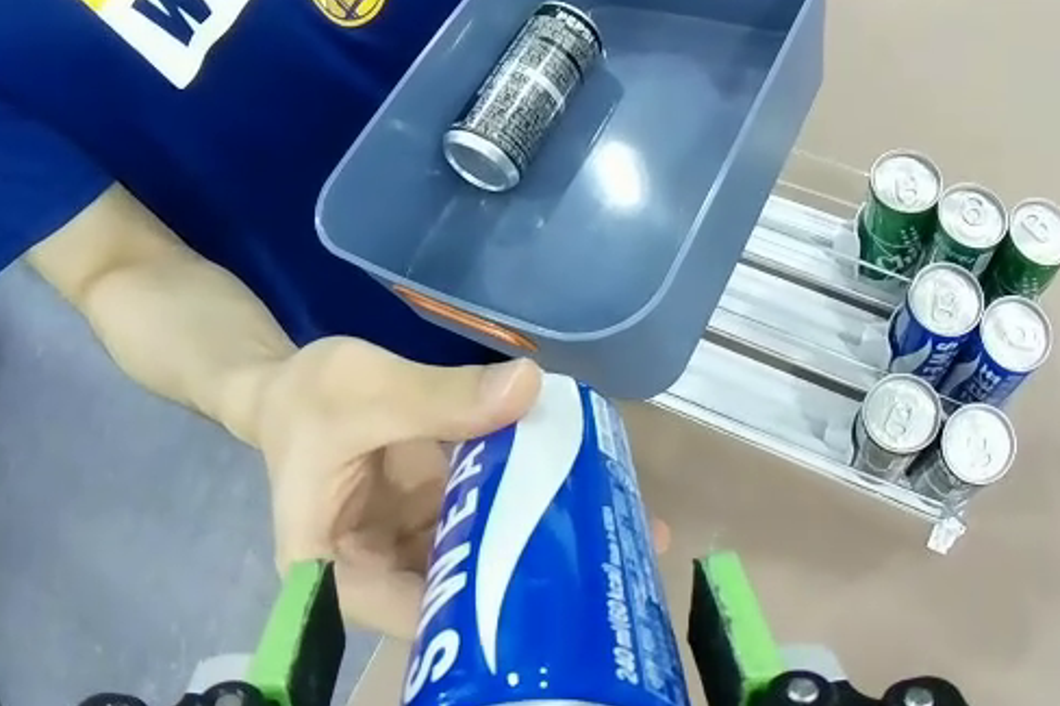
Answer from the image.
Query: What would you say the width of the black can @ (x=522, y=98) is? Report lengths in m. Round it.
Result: 0.05 m
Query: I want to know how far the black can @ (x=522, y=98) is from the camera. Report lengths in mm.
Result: 436 mm
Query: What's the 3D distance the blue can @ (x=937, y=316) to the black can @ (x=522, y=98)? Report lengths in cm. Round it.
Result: 29 cm
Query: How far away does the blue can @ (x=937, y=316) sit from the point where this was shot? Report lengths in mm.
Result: 447 mm
